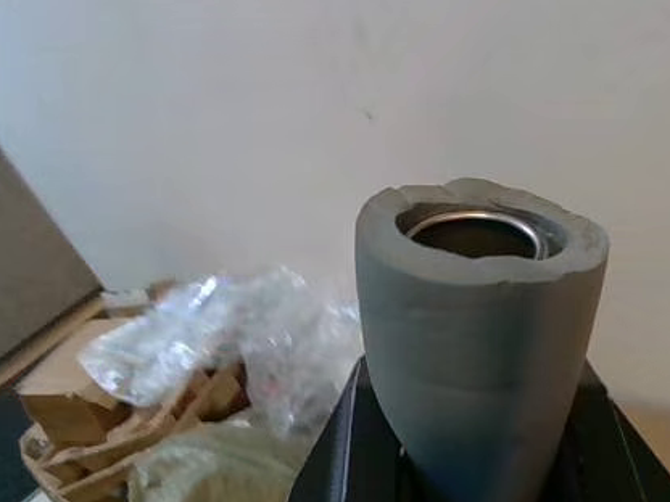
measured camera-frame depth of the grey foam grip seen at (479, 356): 6.0 centimeters
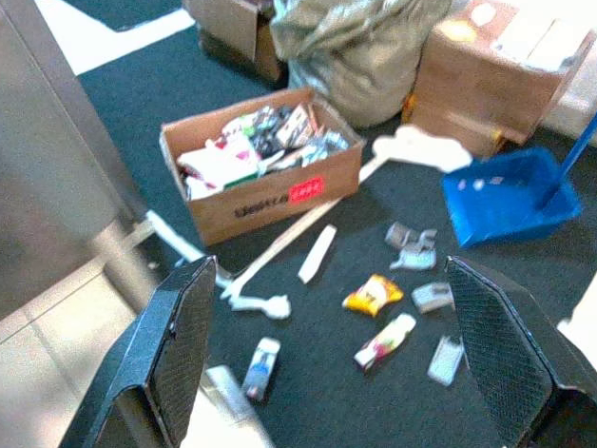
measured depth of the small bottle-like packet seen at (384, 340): 82.8 centimeters
